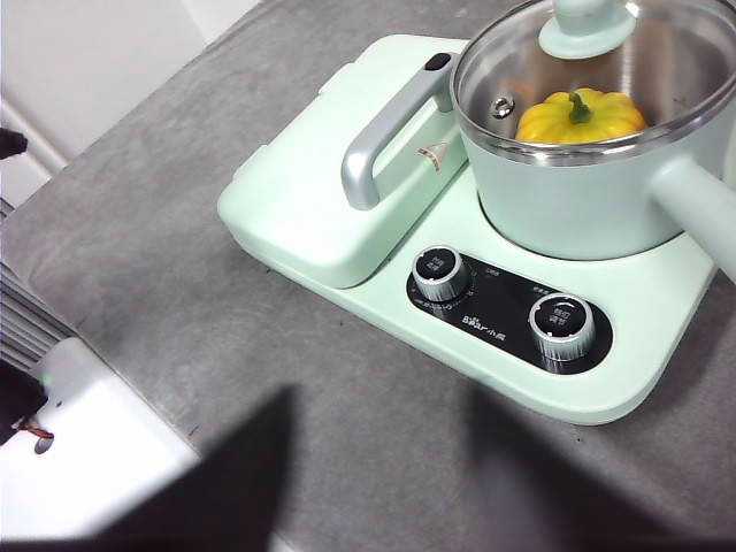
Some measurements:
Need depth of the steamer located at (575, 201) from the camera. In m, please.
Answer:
Around 0.283 m
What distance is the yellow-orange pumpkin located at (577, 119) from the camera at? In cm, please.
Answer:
Around 31.9 cm
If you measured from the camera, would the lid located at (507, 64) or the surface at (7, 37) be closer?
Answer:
The lid located at (507, 64)
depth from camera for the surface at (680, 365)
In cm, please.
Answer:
Around 32.1 cm
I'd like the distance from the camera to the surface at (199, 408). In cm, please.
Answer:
Around 42.3 cm
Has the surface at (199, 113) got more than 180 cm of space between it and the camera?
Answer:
No
